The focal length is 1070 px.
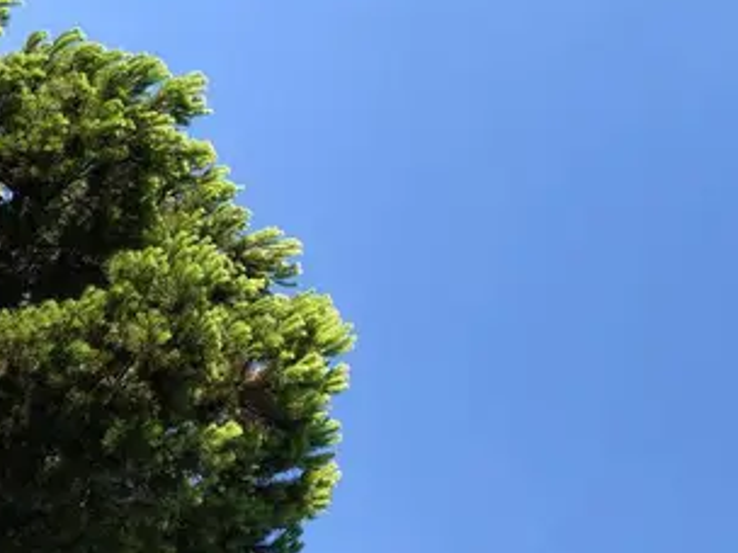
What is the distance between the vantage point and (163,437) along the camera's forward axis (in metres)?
9.88

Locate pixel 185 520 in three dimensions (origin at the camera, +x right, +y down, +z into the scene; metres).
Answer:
(-1.89, 2.50, 10.92)

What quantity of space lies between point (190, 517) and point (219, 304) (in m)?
2.24

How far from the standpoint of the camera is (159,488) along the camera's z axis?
999 cm

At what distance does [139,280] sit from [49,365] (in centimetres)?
113

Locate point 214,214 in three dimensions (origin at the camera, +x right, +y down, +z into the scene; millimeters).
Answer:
(-1889, -747, 12979)

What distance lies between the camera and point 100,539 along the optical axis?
33.1 feet

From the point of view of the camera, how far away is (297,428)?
11.6 meters

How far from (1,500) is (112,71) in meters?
4.56

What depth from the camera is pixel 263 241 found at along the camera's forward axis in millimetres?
13234

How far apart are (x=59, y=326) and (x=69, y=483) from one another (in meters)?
1.47

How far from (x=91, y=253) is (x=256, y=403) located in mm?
2387

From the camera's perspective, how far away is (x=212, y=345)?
33.6 feet

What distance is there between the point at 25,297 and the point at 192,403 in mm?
2450

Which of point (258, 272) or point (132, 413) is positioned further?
point (258, 272)

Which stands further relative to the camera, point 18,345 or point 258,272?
point 258,272

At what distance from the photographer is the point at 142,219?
1152 centimetres

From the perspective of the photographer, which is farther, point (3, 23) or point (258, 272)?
point (258, 272)

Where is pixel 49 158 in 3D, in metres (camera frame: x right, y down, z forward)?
(-3.32, -1.22, 11.14)

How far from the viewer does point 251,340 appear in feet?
35.8

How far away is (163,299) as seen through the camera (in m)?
10.1
